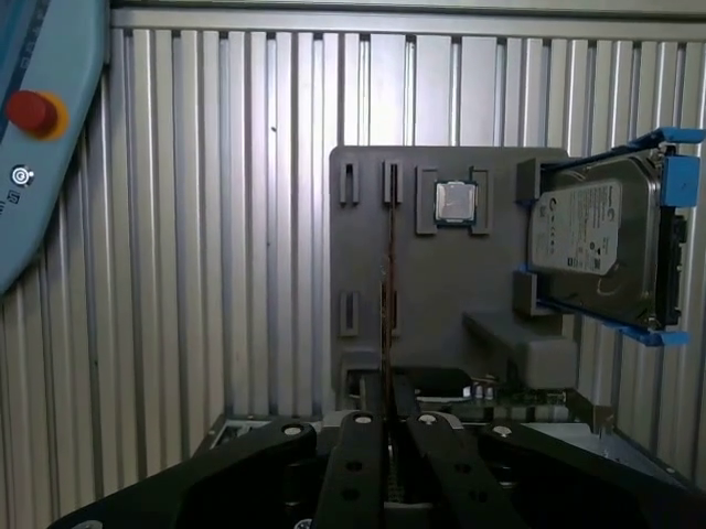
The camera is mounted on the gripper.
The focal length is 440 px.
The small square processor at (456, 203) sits 361 mm from the camera.
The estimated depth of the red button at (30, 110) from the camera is 314 mm.
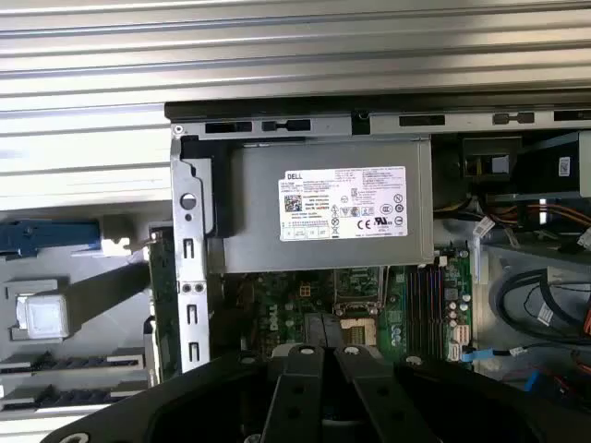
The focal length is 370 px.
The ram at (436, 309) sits 365 mm from the camera.
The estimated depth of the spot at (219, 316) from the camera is 234 mm.
